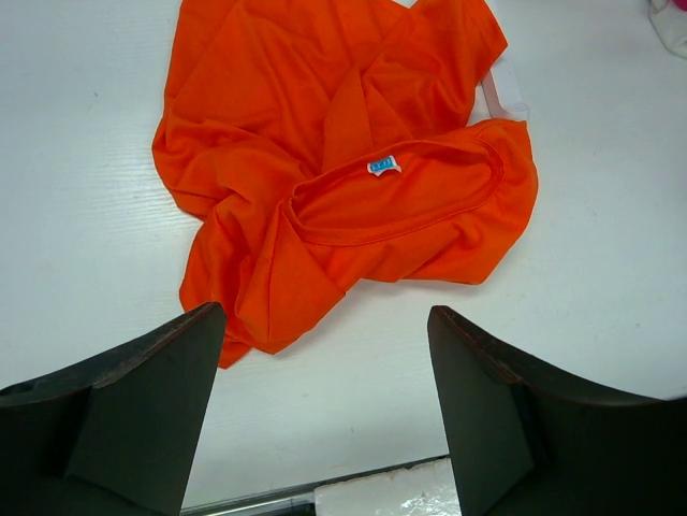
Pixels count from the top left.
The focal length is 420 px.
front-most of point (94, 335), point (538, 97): point (94, 335)
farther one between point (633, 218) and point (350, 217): point (633, 218)
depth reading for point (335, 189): 0.36 meters
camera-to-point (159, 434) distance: 0.10 meters
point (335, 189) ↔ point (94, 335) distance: 0.25 meters
